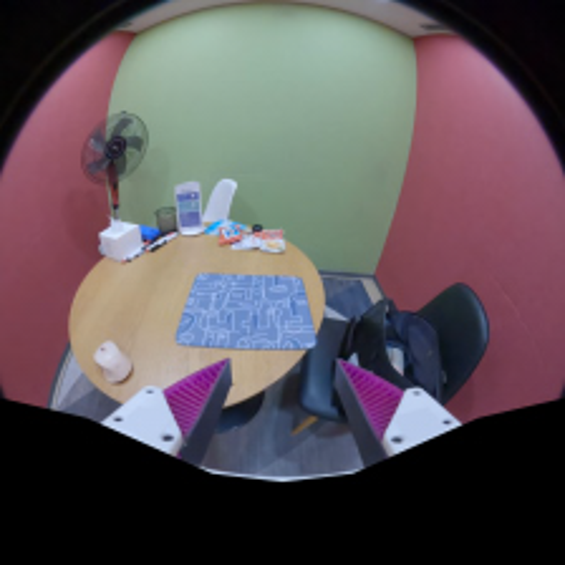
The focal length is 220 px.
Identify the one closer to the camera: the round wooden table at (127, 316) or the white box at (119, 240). the round wooden table
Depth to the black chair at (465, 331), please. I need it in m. about 0.508 m
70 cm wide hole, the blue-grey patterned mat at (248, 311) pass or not yes
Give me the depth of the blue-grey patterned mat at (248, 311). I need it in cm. about 51.2 cm
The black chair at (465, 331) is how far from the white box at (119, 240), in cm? about 117.2 cm
